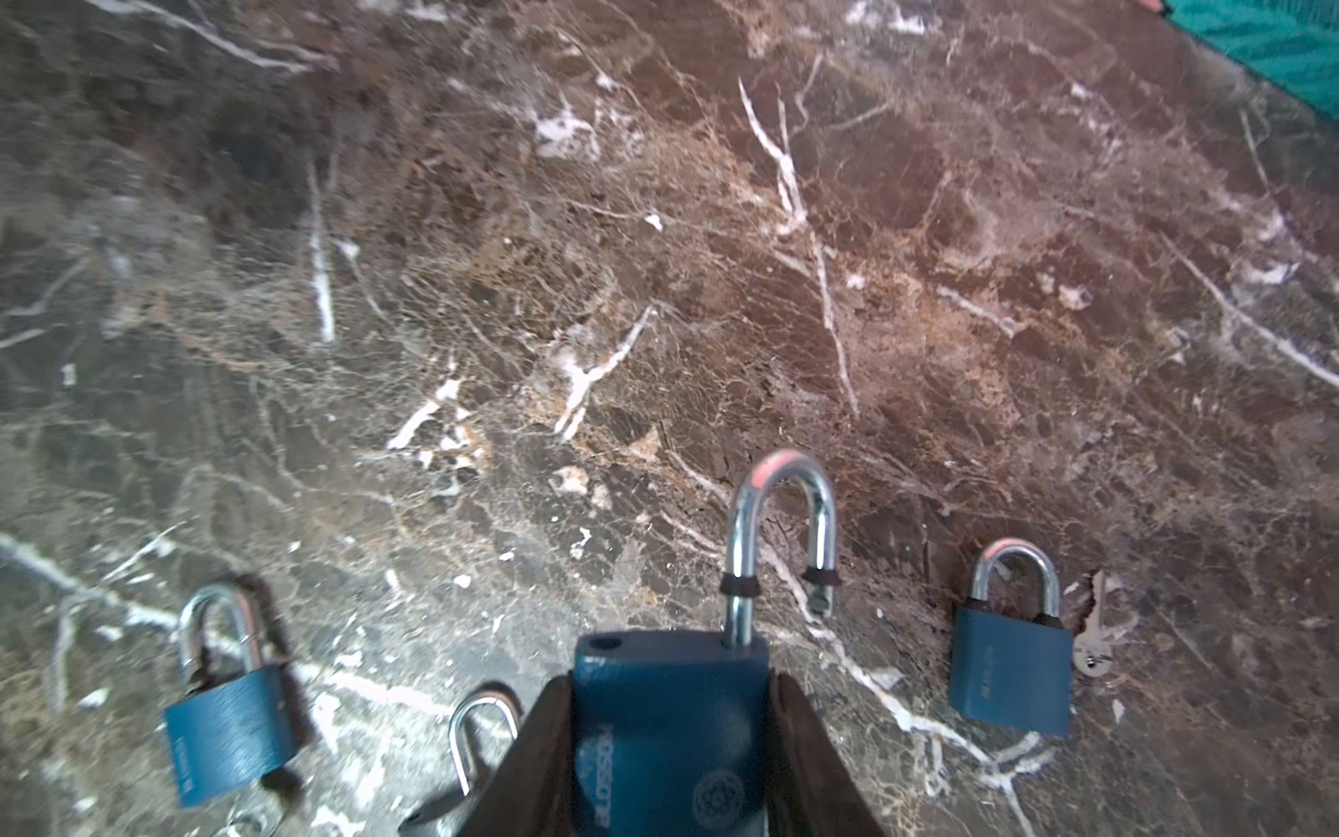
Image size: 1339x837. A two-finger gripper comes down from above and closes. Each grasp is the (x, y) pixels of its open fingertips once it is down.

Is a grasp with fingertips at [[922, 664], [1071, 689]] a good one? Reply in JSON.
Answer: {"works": true}

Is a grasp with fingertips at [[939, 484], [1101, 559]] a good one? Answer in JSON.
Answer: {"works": false, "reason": "misses"}

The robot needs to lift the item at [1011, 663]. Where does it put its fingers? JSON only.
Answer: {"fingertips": [[928, 606], [1074, 645]]}

